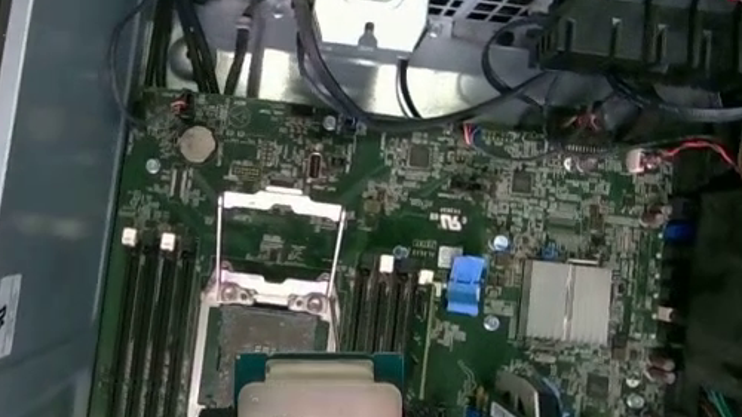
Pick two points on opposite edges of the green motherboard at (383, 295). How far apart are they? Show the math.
Physical size ≈ 30.1 cm
Endpoints: (106, 290), (656, 300)
Size in pixels = √((656 - 106)² + (300 - 290)²) = 550 px
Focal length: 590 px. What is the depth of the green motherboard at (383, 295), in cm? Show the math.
Depth = focal length × physical size / size in pixels = 590 × 30.1 / 550 = 32.3 cm
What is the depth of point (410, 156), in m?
0.327
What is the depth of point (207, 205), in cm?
32.5
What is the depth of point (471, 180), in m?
0.326
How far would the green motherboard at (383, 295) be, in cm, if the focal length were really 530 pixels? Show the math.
Depth = focal length × physical size / size in pixels = 530 × 30.1 / 550 = 29.0 cm
